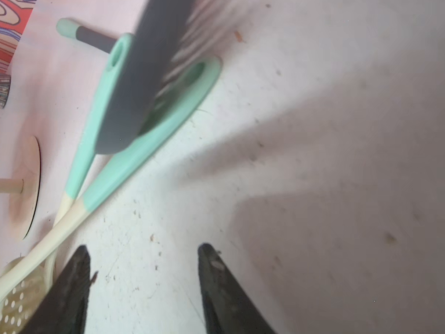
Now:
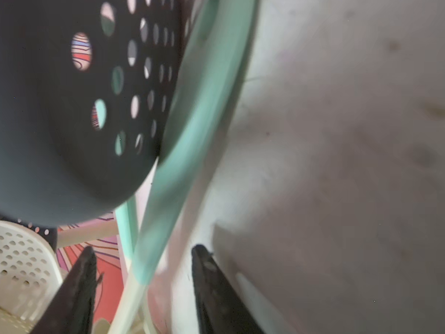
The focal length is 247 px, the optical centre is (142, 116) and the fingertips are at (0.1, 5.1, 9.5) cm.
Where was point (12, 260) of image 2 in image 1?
out of view
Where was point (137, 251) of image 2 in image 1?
[82, 195]
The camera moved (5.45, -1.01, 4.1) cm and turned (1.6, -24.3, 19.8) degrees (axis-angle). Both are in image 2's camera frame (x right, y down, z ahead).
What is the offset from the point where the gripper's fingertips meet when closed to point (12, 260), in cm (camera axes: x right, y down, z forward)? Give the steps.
In image 1: out of view, so can't triangulate
Depth by eye ≈ 25.5 cm
Right of the camera ≈ -13.5 cm
Down from the camera ≈ 13.9 cm
From the fingertips = (right, down, depth) − fingertips = (-13.5, 13.9, 25.5) − (0.1, 5.1, 9.5) = (-13.6, 8.8, 16.0) cm
Between the fingers? no
